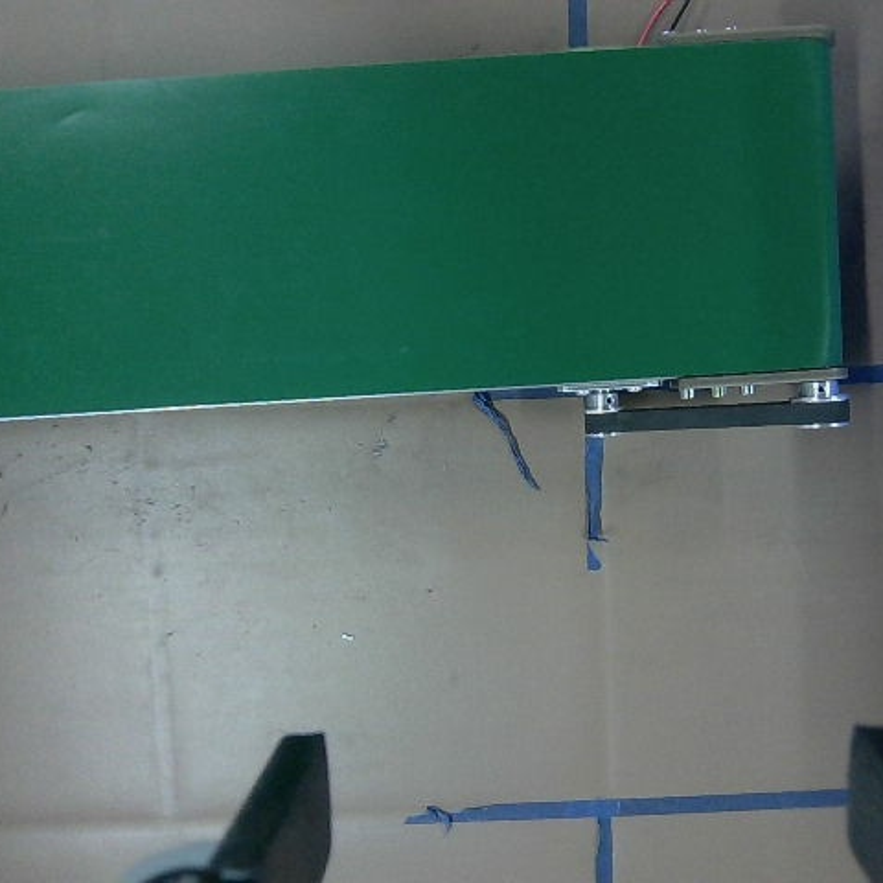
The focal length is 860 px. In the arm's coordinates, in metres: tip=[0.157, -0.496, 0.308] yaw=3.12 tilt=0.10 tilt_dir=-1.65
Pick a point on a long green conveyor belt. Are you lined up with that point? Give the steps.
Long green conveyor belt: at (617, 212)
Where the gripper would land: (542, 539)
Offset right in the image ≈ 0.036 m
Offset up in the image ≈ 0.160 m
Image right, in the arm's axes = (cos(yaw), sin(yaw)) = (cos(3.12), sin(3.12)) = (-1.000, 0.022)
Image up, in the arm's axes = (-sin(yaw), cos(yaw)) = (-0.022, -1.000)
Move = offset right × image right + offset up × image up = 0.036 × (-1.000, 0.022) + 0.160 × (-0.022, -1.000) = (-0.040, -0.159) m
Target = tip + move = (0.157, -0.496) + (-0.040, -0.159) = (0.117, -0.655) m
Length of the move = √((-0.040)² + (-0.159)²) = 0.164 m
Lined up (within 0.02 m)? 0.164 ≥ 0.02, so no
